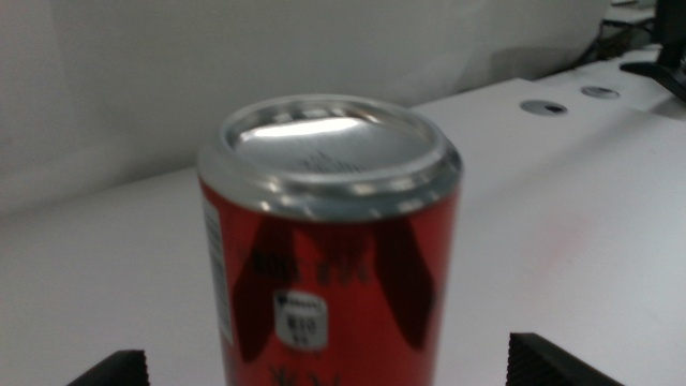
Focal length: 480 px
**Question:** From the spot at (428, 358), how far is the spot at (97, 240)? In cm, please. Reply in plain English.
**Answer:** The spot at (428, 358) and the spot at (97, 240) sit about 24.2 cm from each other.

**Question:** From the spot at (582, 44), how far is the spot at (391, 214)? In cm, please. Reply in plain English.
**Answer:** The spot at (582, 44) and the spot at (391, 214) sit about 86.2 cm from each other.

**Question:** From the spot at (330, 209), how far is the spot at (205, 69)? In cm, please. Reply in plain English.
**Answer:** The spot at (330, 209) and the spot at (205, 69) sit about 30.9 cm from each other.

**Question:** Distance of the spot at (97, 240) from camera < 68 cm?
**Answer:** Yes

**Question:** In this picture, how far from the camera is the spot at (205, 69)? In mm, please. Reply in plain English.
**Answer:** The depth of the spot at (205, 69) is 404 mm.

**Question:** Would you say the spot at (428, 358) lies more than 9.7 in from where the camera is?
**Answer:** No

